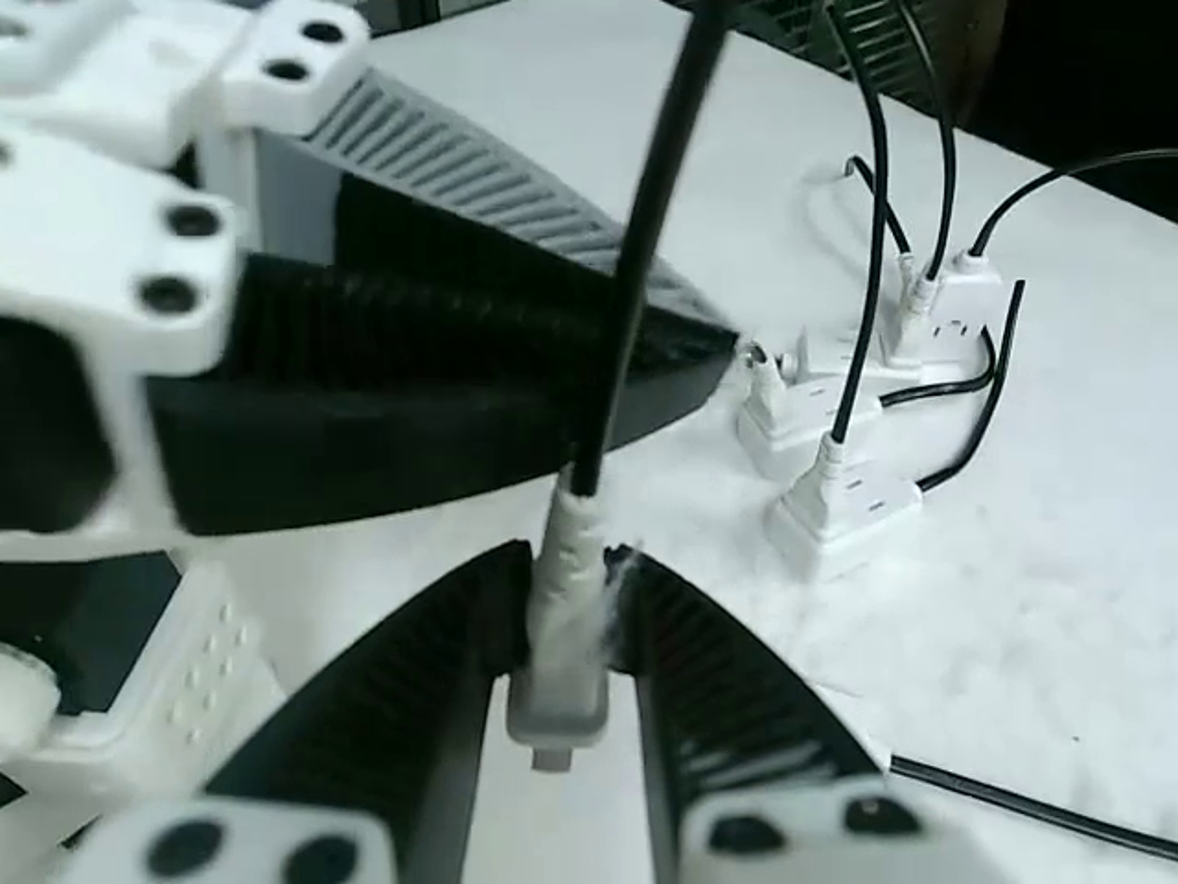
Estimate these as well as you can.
For horizontal centring in the photo, must the white socket block at pixel (783, 424) travel left or right?
left
Would you say the plug at pixel (843, 514) is wider than 60 millimeters?
no
where is the white socket block at pixel (783, 424) relative to the plug at pixel (843, 514) in camera left/right, up/down, forward/back terms? Use millimeters.
left by 15 millimeters, up by 32 millimeters, forward by 27 millimeters
